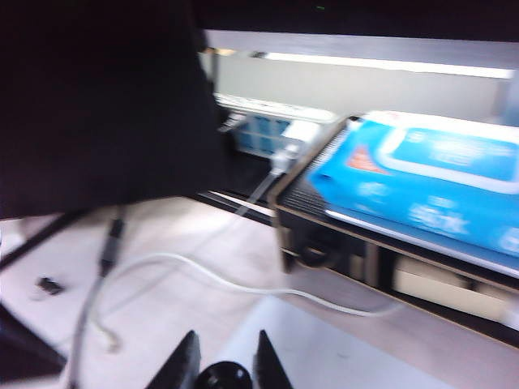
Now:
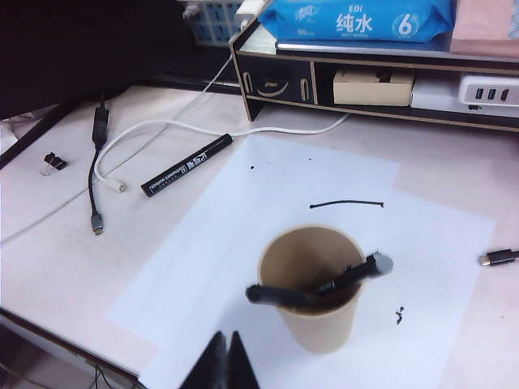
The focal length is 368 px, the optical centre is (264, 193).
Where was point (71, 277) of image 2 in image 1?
out of view
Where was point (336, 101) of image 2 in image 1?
[396, 288]
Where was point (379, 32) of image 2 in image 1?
[469, 236]
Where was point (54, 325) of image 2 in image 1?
out of view
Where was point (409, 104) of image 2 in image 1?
[500, 320]
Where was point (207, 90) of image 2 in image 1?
[240, 215]
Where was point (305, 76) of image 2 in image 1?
[358, 254]
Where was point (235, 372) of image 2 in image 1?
on the gripper
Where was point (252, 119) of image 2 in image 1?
[287, 271]
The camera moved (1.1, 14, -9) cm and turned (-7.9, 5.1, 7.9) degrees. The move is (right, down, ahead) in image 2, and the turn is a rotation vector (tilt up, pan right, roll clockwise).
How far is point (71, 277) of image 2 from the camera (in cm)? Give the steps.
Same point in image 1: out of view, so can't triangulate
Depth by eye ≈ 41.0 cm
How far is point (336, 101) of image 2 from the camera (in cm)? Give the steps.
Same point in image 1: (396, 288)
Lens distortion: small
With the camera's turn undone = (396, 288) rotated by (7.9, -5.1, -7.9) degrees = (365, 218)
Shift in y = 218 - 101 = 117 px
Pixels from centre = 218 - 193 = 25 px
Depth = (focal length · move down - pixels from centre · move ahead) / shift = (368 · 14 - 25 · (-9)) / 117 = (5152 - (-225)) / 117 = 5377 / 117 = 46.0 cm
